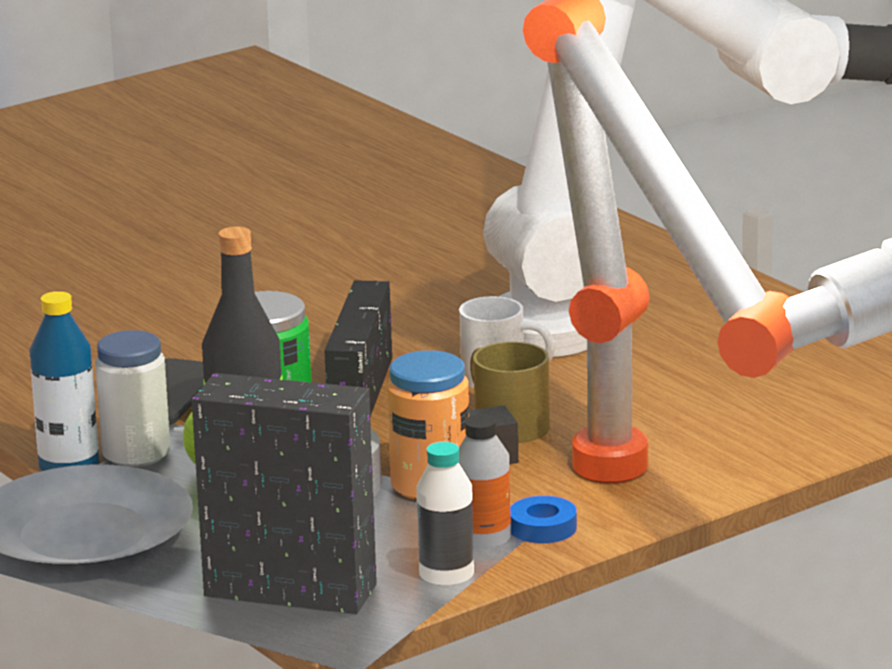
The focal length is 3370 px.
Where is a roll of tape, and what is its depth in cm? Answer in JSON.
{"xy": [543, 519], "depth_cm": 326.8}
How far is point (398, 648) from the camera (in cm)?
310.8
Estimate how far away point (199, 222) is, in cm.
406.5
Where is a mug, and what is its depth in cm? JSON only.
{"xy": [514, 384], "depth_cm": 344.6}
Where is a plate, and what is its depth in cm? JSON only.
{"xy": [89, 514], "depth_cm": 333.9}
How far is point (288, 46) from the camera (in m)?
5.89
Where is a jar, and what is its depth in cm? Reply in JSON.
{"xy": [132, 399], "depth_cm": 340.8}
